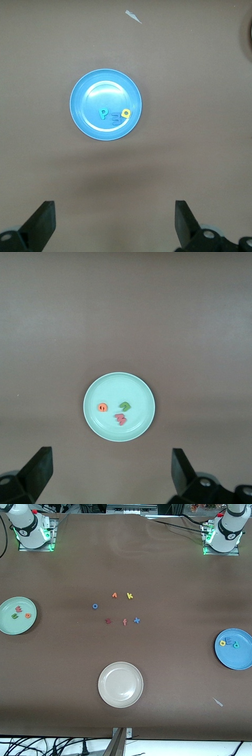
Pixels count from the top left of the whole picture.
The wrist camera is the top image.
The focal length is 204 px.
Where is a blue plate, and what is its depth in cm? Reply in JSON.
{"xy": [91, 102], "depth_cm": 57.6}
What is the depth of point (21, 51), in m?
0.549
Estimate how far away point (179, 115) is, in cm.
60.4
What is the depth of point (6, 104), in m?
0.562
